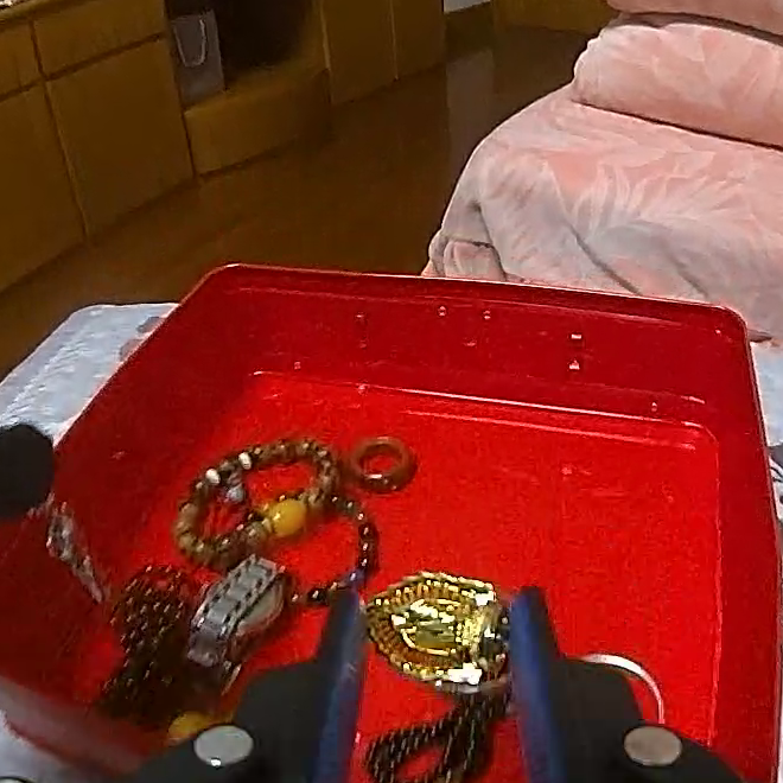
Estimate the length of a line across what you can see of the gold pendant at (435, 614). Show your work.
Real size ≈ 2.0 cm
Endpoints: (435, 572), (435, 688)
Apparent size = 688 - 572 = 116 px
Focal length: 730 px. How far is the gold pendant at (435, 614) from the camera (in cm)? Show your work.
Depth = focal length * real size / apparent size = 730 * 2.0 / 116 = 12.6 cm
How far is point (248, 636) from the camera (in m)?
0.243
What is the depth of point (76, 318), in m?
0.450
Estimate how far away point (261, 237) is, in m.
1.582
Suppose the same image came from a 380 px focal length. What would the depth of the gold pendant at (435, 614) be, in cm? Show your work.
Depth = focal length * real size / apparent size = 380 * 2.0 / 116 = 6.6 cm
